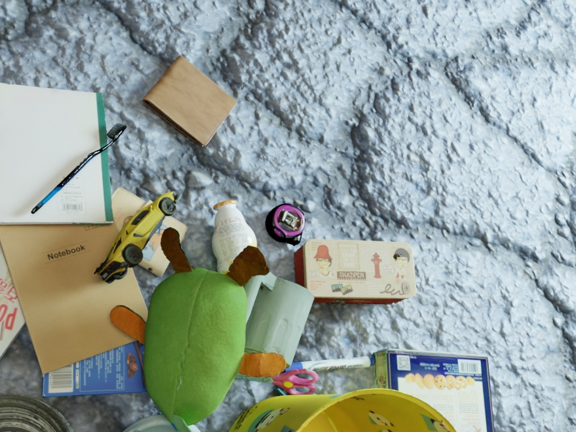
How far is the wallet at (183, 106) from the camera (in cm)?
90.5
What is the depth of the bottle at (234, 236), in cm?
84.3
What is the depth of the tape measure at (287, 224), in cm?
89.0
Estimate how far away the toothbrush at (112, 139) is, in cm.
79.2
